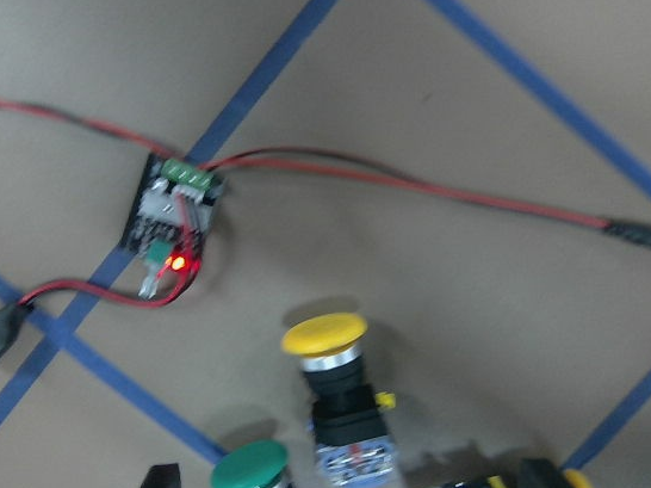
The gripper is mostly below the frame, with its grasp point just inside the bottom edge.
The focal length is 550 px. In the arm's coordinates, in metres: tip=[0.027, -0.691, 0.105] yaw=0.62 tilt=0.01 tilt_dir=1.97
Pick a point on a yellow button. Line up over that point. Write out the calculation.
Yellow button: at (329, 333)
Spot straight below the gripper: (332, 389)
Error right in the picture ≈ -0.001 m
Error up in the picture ≈ 0.025 m
Picture right, in the arm's axes = (cos(yaw), sin(yaw)) = (cos(0.62), sin(0.62)) = (0.814, 0.581)
Picture up, in the arm's axes = (-sin(yaw), cos(yaw)) = (-0.581, 0.814)
Move = error right * picture right + error up * picture up = -0.001 * (0.814, 0.581) + 0.025 * (-0.581, 0.814) = (-0.015, 0.020) m
Goal = tip + move = (0.027, -0.691) + (-0.015, 0.020) = (0.012, -0.671) m
Length of the move = sqrt((-0.015)^2 + 0.020^2) = 0.025 m
Lined up before moving (within 0.02 m)? 0.025 >= 0.02, so no
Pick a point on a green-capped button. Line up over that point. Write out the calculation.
Green-capped button: at (247, 473)
Spot straight below the gripper: (332, 389)
Error right in the picture ≈ -0.038 m
Error up in the picture ≈ -0.038 m
Picture right, in the arm's axes = (cos(yaw), sin(yaw)) = (cos(0.62), sin(0.62)) = (0.814, 0.581)
Picture up, in the arm's axes = (-sin(yaw), cos(yaw)) = (-0.581, 0.814)
Move = error right * picture right + error up * picture up = -0.038 * (0.814, 0.581) + (-0.038) * (-0.581, 0.814) = (-0.009, -0.053) m
Goal = tip + move = (0.027, -0.691) + (-0.009, -0.053) = (0.018, -0.744) m
Length of the move = sqrt((-0.009)^2 + (-0.053)^2) = 0.054 m
Lined up before moving (within 0.02 m)? 0.054 >= 0.02, so no
